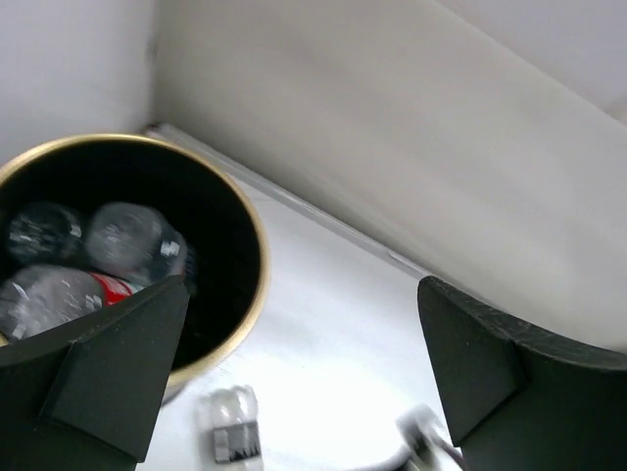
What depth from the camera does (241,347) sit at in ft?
1.884

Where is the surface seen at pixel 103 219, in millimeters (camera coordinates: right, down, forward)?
(-186, -19, 332)

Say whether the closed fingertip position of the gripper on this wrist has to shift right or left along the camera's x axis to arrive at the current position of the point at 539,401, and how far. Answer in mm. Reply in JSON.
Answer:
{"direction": "right", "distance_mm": 47}

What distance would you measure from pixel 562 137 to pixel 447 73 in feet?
0.644

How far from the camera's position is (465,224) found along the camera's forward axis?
0.733m

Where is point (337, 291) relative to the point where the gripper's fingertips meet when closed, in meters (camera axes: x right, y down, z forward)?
(0.045, 0.077, 0.554)

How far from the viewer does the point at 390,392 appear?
0.660 metres

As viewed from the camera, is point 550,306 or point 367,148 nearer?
point 367,148

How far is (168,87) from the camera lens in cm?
66.9

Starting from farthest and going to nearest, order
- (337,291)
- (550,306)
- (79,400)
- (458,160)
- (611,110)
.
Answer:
(550,306)
(337,291)
(458,160)
(611,110)
(79,400)

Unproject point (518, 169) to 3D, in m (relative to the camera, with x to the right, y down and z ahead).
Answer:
(0.323, -0.114, 0.608)

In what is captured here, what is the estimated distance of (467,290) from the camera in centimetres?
89.3

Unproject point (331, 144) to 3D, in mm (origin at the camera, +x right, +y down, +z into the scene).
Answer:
(27, -168, 670)

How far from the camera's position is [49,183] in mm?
326

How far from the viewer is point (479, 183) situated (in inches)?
25.60

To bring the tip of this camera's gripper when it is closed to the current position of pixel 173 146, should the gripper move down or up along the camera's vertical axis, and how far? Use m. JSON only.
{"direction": "up", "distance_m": 0.106}

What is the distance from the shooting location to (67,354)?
7.8 cm

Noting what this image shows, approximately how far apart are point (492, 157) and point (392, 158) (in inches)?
6.22

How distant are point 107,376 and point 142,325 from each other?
20mm

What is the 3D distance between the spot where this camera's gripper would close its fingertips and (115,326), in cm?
7.0

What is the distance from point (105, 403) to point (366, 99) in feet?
1.868

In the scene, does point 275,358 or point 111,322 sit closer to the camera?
point 111,322

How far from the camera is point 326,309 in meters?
0.677

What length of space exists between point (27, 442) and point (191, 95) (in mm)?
689

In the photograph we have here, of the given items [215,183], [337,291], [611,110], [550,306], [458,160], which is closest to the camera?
[215,183]

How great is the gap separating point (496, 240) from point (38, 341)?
780mm

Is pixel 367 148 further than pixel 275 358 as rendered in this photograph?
Yes
